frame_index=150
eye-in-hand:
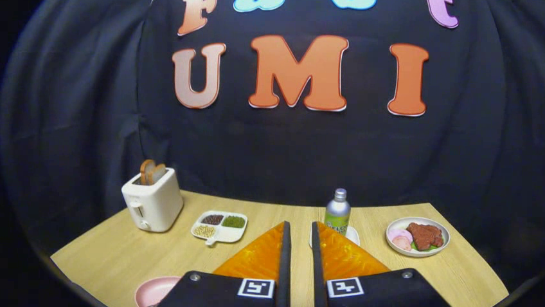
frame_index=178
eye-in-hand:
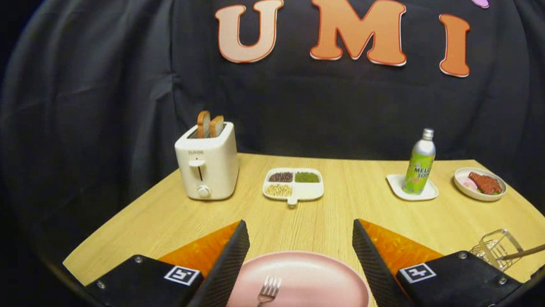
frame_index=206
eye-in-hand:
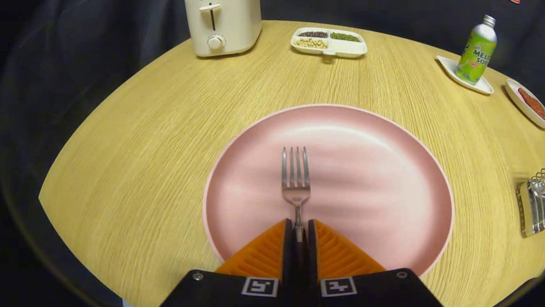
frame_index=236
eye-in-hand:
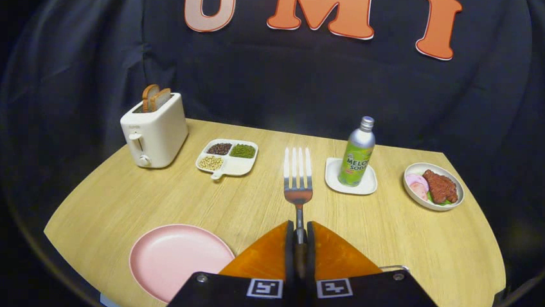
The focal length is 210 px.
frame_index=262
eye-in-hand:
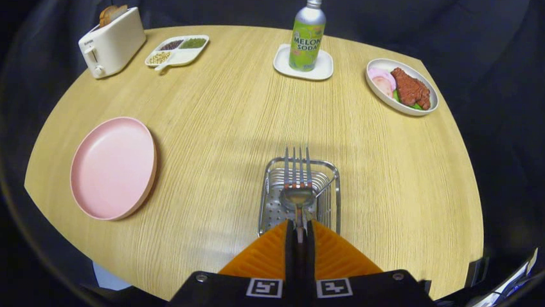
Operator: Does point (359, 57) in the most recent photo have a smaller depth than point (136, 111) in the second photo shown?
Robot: Yes
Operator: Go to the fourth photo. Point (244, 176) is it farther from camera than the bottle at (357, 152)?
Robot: Yes
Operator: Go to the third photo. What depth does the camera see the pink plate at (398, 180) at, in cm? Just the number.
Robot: 17.2
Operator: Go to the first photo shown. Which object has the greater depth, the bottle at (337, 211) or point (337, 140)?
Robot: point (337, 140)
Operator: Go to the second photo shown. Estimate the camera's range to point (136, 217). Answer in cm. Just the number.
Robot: 41.3
